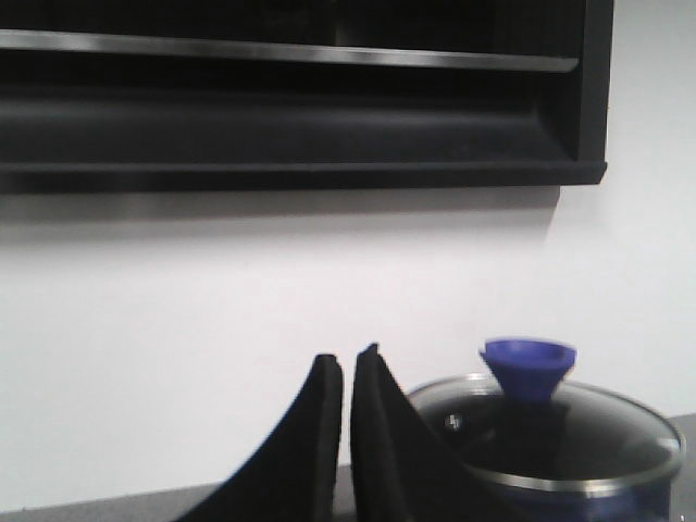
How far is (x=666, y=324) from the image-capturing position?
67.9 cm

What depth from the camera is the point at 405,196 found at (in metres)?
0.600

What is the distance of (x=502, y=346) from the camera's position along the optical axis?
355 millimetres

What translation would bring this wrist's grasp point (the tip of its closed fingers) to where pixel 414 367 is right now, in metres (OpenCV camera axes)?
(0.075, 0.110, 0.485)

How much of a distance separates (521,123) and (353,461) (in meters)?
0.558

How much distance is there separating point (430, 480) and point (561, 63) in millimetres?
578

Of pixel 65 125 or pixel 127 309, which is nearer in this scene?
pixel 65 125

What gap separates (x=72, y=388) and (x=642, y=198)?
2.211 feet

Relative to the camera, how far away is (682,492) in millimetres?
503

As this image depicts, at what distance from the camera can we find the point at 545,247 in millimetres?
643

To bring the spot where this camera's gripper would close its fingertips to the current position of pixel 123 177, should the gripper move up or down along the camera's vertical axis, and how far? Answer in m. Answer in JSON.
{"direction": "up", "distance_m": 0.085}

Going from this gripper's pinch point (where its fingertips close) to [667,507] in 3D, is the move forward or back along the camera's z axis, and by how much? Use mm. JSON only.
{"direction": "forward", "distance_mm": 165}

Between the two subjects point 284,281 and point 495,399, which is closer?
point 495,399

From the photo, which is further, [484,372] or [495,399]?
[484,372]

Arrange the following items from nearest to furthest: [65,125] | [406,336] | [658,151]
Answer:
[65,125] < [406,336] < [658,151]

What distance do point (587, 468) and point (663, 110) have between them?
548 mm

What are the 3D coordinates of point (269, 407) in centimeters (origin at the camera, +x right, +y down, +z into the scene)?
(-8.4, 17.6, 56.5)

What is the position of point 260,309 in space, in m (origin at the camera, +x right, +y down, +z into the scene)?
(-0.092, 0.073, 0.559)

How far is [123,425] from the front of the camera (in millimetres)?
531

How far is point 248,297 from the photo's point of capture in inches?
21.88

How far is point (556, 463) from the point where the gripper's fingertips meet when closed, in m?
0.211

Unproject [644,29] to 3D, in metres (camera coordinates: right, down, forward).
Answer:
(0.356, -0.252, 0.651)

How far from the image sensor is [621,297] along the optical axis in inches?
26.17

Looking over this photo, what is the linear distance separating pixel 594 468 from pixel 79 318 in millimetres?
453

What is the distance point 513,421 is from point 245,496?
28.8 centimetres

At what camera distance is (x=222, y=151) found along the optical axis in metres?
0.498

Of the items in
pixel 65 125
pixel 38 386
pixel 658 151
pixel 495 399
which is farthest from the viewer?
pixel 658 151
